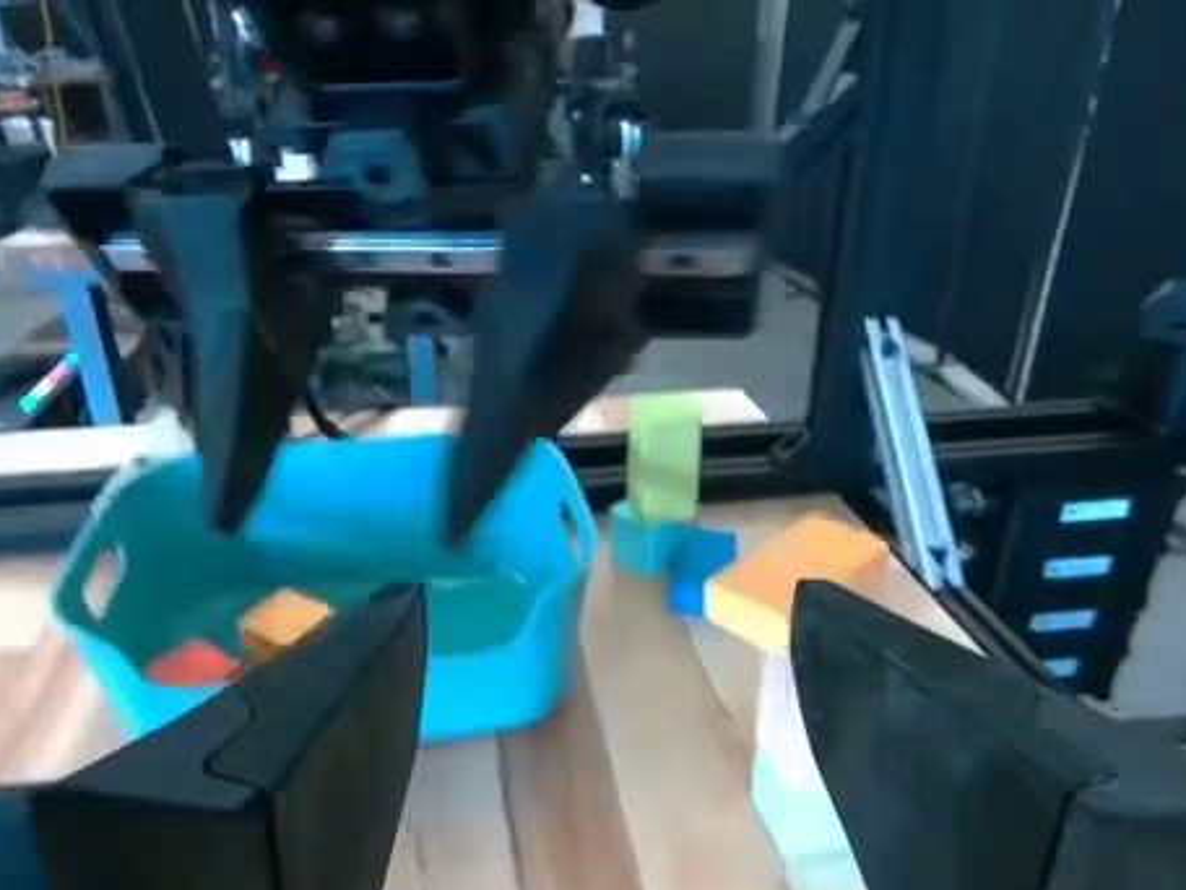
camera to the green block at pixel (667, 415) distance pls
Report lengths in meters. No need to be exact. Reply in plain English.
The camera sees the green block at pixel (667, 415) at a depth of 0.42 meters.
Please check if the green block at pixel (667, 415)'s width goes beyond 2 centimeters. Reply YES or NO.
YES
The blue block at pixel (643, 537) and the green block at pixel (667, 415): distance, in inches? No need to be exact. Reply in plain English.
The estimated distance from the green block at pixel (667, 415) to the blue block at pixel (643, 537) is 3 inches.
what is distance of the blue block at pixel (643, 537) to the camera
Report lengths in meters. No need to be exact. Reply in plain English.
The blue block at pixel (643, 537) lies at roughly 0.45 meters from the camera.
